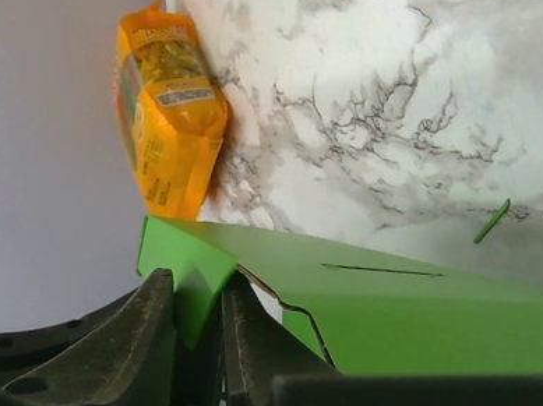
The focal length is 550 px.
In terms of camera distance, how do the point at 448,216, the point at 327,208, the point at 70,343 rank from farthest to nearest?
the point at 327,208, the point at 448,216, the point at 70,343

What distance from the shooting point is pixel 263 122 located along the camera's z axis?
1.391 ft

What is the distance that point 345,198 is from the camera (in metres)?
0.341

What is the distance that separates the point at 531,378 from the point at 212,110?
443mm

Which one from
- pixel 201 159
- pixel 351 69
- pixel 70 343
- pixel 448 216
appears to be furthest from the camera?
pixel 201 159

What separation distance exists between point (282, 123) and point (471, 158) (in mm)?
173

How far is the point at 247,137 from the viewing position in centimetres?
45.6

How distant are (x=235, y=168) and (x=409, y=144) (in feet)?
0.757

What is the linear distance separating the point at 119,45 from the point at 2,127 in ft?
0.559

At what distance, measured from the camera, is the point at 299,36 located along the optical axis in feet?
1.173

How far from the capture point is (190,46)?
50.1 cm

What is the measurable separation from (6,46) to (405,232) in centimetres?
46.6

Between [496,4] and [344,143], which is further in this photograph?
[344,143]

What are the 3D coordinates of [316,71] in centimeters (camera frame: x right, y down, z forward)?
(2.7, -8.1, 34.5)

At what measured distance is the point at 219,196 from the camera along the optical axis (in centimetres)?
53.7

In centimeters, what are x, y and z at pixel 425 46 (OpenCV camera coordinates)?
(7.0, -7.2, 26.1)

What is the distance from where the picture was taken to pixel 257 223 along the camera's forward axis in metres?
0.467

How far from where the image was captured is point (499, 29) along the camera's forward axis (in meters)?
0.224

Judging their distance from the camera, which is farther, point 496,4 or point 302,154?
point 302,154

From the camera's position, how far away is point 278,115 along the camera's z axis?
40.1cm

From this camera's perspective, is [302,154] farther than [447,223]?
Yes

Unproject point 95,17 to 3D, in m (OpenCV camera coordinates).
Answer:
(-0.192, -0.203, 0.584)
